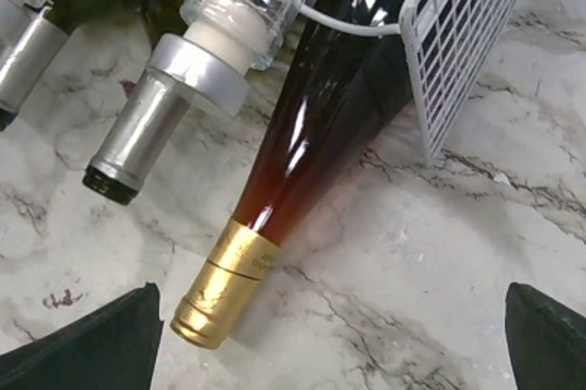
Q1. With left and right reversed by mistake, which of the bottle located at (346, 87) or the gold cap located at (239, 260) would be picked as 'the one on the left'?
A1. the bottle

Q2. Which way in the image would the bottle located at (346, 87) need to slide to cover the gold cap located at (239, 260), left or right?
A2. left

